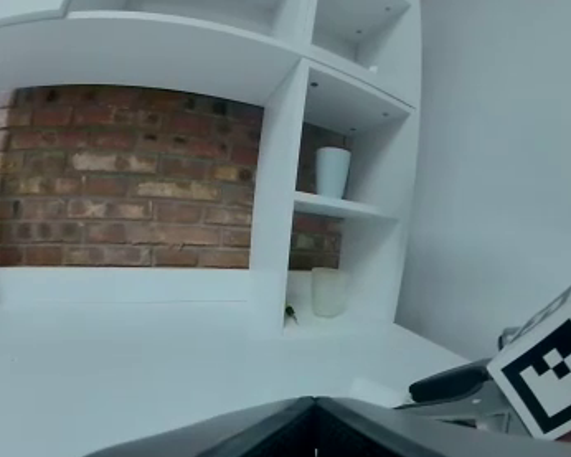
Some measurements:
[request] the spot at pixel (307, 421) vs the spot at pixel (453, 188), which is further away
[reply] The spot at pixel (453, 188).
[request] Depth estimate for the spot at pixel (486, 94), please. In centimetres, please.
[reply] 63.7 cm.
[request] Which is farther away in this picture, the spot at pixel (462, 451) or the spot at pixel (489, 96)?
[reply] The spot at pixel (489, 96).
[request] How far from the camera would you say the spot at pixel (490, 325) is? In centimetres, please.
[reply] 54.1 cm.
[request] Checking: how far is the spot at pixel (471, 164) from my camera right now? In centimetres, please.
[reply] 68.1 cm.
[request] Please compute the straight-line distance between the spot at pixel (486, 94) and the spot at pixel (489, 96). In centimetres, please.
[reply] 1.6 cm.
